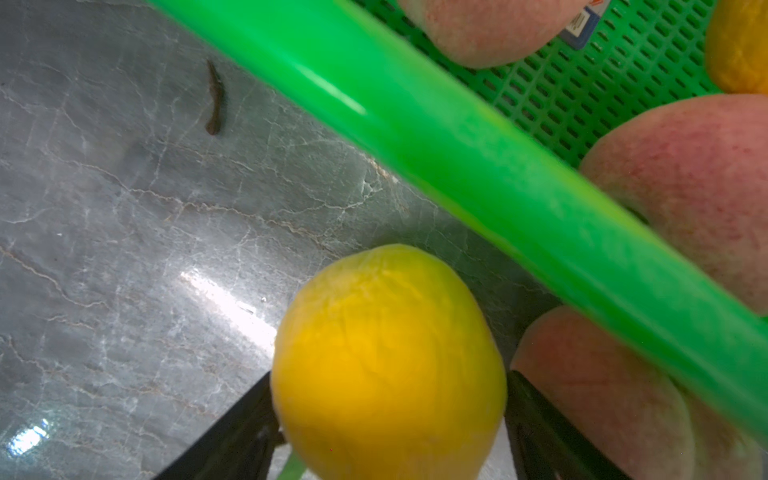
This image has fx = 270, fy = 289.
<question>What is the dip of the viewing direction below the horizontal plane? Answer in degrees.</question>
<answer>86</answer>
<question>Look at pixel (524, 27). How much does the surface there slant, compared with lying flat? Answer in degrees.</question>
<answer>76</answer>
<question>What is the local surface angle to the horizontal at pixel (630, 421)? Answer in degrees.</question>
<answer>41</answer>
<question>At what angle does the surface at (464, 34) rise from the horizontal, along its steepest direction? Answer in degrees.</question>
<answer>86</answer>
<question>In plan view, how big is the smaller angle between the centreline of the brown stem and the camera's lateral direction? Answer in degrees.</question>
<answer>88</answer>
